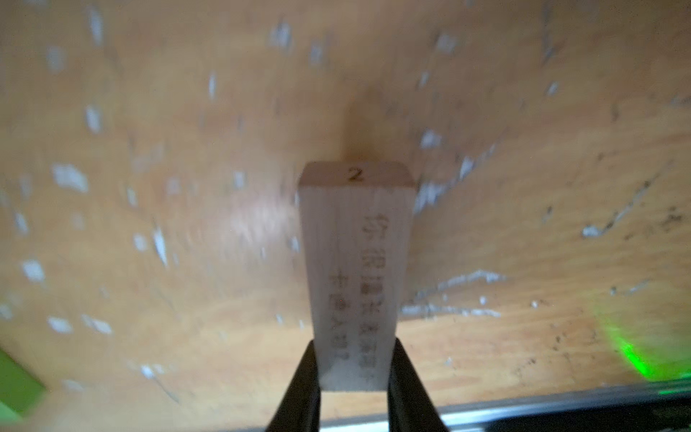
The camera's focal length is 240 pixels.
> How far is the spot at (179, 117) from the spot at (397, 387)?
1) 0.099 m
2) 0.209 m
1
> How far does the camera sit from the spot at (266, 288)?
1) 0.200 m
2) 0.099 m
2
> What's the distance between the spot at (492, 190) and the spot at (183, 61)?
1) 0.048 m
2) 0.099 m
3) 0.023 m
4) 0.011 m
2
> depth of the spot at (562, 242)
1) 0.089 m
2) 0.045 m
1
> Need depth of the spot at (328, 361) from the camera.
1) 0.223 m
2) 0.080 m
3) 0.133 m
2
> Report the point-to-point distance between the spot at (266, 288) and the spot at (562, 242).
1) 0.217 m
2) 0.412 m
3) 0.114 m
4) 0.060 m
3
